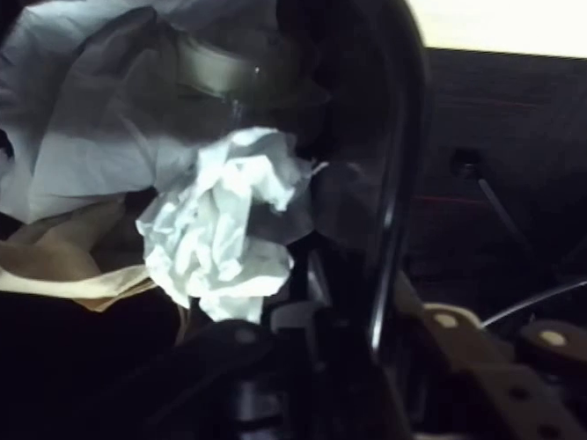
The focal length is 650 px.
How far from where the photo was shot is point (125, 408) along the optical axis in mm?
98

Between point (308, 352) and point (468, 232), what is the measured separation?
1.680 meters

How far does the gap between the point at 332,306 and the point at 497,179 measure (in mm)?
1568

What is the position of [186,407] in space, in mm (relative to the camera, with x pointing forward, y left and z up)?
(99, 17, -29)

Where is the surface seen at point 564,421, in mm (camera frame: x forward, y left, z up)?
(95, -38, -28)

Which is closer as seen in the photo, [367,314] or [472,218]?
[367,314]

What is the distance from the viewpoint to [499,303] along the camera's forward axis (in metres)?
1.873

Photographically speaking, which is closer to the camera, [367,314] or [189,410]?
[189,410]

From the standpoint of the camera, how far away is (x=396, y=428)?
3.60 inches

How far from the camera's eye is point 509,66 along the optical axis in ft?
4.662

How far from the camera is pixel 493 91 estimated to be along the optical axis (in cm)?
146.1

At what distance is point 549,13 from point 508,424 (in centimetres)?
53.5

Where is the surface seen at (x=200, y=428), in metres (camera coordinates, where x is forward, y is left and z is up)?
(0.103, 0.015, -0.033)

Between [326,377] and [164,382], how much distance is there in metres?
0.026

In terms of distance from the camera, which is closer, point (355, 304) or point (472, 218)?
point (355, 304)

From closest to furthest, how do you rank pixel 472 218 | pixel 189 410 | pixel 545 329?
1. pixel 189 410
2. pixel 545 329
3. pixel 472 218

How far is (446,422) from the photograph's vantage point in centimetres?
11.6

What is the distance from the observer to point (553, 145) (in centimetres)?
156.0

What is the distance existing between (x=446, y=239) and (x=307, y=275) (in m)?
1.638

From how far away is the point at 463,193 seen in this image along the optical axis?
1.651m

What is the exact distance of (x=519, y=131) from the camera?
5.040 feet

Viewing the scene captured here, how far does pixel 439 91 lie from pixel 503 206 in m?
0.326

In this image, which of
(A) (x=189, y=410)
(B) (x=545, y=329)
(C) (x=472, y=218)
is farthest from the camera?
(C) (x=472, y=218)
